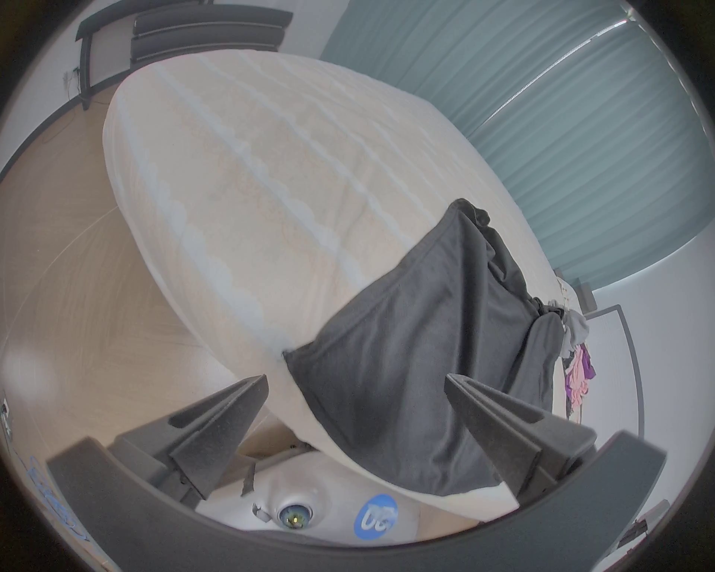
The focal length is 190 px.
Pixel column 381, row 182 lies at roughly 20.5 centimeters from the camera.
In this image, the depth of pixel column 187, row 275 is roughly 9.9 centimeters.
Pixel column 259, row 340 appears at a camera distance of 10.4 centimeters.
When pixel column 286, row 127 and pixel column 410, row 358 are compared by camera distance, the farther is pixel column 286, row 127.
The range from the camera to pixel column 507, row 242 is 40.6 centimeters.
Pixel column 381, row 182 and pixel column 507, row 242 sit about 40.7 centimeters from each other.
